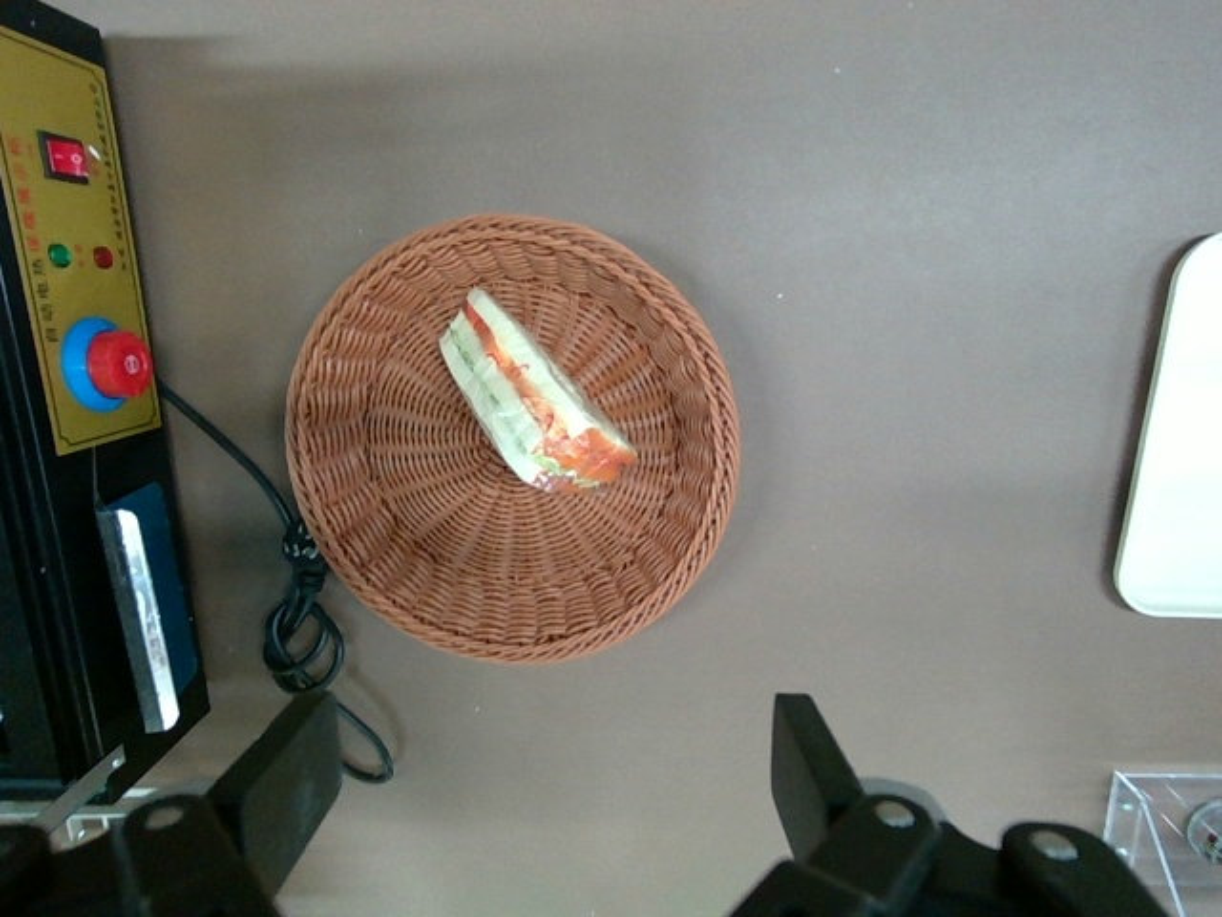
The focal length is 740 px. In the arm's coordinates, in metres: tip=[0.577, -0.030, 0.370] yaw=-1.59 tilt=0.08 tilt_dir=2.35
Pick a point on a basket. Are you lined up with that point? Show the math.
Basket: at (380, 556)
Spot straight below the gripper: (615, 462)
Error right in the image ≈ -0.169 m
Error up in the image ≈ -0.084 m
Image right, in the arm's axes = (cos(yaw), sin(yaw)) = (cos(-1.59), sin(-1.59)) = (-0.019, -1.000)
Image up, in the arm's axes = (-sin(yaw), cos(yaw)) = (1.000, -0.019)
Move = error right × image right + error up × image up = -0.169 × (-0.019, -1.000) + (-0.084) × (1.000, -0.019) = (-0.081, 0.171) m
Target = tip + move = (0.577, -0.030) + (-0.081, 0.171) = (0.496, 0.141) m
Length of the move = √((-0.081)² + 0.171²) = 0.189 m
Lined up (within 0.02 m)? 0.189 ≥ 0.02, so no
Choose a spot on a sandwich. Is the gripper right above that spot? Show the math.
Sandwich: at (535, 392)
Spot straight below the gripper: (615, 462)
Error right in the image ≈ -0.045 m
Error up in the image ≈ 0.038 m
Image right, in the arm's axes = (cos(yaw), sin(yaw)) = (cos(-1.59), sin(-1.59)) = (-0.019, -1.000)
Image up, in the arm's axes = (-sin(yaw), cos(yaw)) = (1.000, -0.019)
Move = error right × image right + error up × image up = -0.045 × (-0.019, -1.000) + 0.038 × (1.000, -0.019) = (0.039, 0.044) m
Target = tip + move = (0.577, -0.030) + (0.039, 0.044) = (0.616, 0.014) m
Length of the move = √(0.039² + 0.044²) = 0.059 m
Lined up (within 0.02 m)? 0.059 ≥ 0.02, so no
